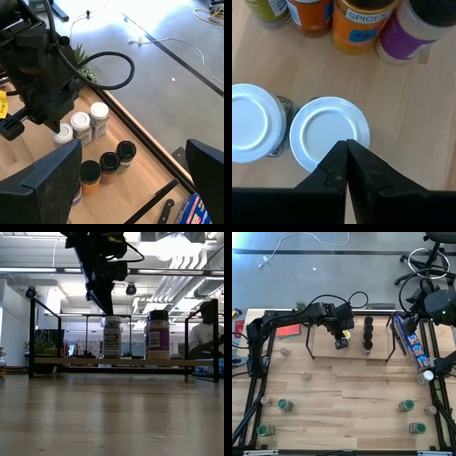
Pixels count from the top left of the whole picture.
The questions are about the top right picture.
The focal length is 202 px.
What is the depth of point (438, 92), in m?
0.262
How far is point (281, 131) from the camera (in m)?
0.115
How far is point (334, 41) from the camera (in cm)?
21.6
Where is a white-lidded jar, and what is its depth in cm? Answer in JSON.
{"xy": [327, 127], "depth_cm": 11.2}
